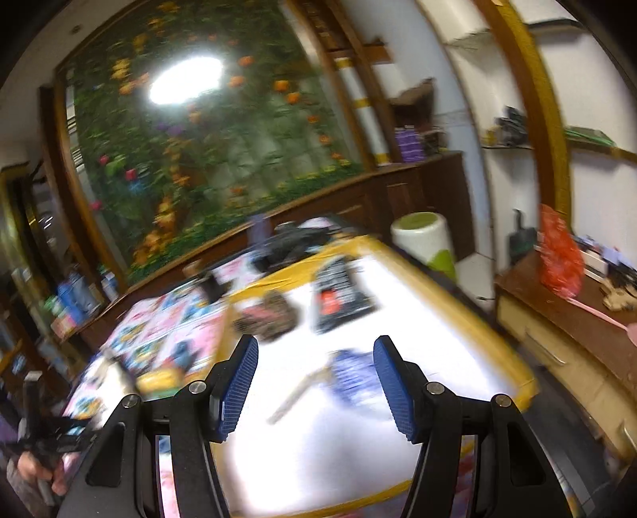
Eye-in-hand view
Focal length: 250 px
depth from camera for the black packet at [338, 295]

27.1 centimeters

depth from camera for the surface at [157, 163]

112.9 centimeters

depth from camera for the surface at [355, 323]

26.3 centimeters

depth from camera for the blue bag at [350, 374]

16.7 centimeters

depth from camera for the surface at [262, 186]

135.9 centimeters

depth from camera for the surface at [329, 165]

135.4 centimeters

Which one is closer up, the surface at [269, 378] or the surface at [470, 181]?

the surface at [269, 378]

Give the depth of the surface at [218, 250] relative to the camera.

134.0 centimeters

